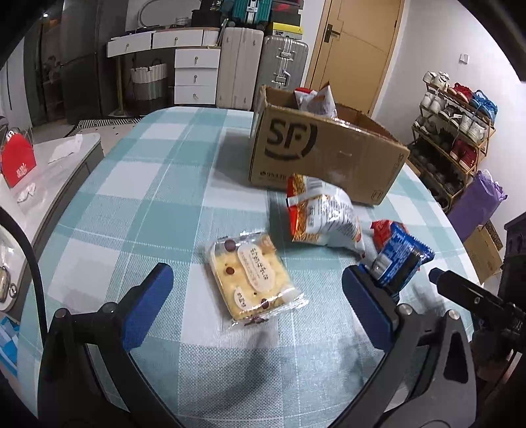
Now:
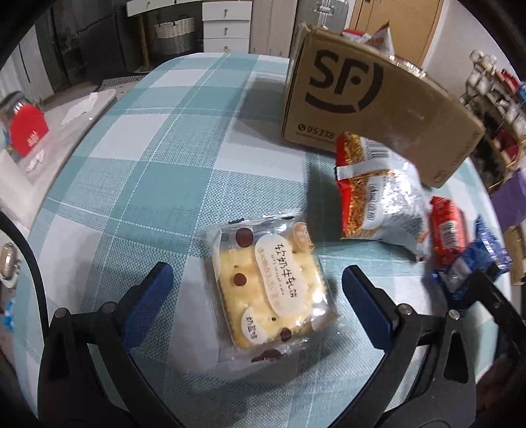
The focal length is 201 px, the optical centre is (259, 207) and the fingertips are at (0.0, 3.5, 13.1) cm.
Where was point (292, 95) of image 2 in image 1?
[255, 152]
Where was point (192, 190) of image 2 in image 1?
[188, 220]
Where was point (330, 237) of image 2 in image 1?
[288, 244]
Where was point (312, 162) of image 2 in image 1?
[272, 197]
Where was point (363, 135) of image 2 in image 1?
[305, 174]
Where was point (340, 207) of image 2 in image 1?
[290, 222]
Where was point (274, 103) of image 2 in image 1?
[242, 155]
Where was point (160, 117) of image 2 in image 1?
[154, 166]
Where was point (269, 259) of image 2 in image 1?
[247, 257]
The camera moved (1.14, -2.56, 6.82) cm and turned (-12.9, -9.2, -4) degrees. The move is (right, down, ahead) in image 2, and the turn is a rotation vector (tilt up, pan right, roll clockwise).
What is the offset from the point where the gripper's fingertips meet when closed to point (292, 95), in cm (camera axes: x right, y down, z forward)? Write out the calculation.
Same point in image 1: (255, 152)
Lens distortion: too large to triangulate
Depth by eye ≈ 14.5 cm
Right of the camera ≈ 2.7 cm
Down from the camera ≈ -9.1 cm
From the fingertips = (right, down, depth) − fingertips = (2.7, -9.1, 14.5) − (0.0, 3.5, 13.1) = (2.7, -12.6, 1.4) cm
Between the fingers? no
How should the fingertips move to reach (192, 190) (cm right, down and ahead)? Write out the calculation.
Same point in image 1: (188, 220)
Lens distortion: small
Corrected for the turn = (188, 220) rotated by (12.9, 9.2, 4) degrees = (223, 171)
Parallax in x = 223 − 192 = 31 px
Pixels from centre = 223 − 259 = -36 px
Depth = (focal length × move right − pixels from centre × move ahead) / parallax = (201 × 1.14 − (-36) × 6.82) / 31 = (229.14 − (-245.52)) / 31 = 474.66 / 31 = 15.3 cm
Right of the camera ≈ -5.3 cm
Down from the camera ≈ -1.4 cm
From the fingertips = (right, down, depth) − fingertips = (-5.3, -1.4, 15.3) − (0.0, 3.5, 13.1) = (-5.3, -4.9, 2.2) cm
Between the fingers? no
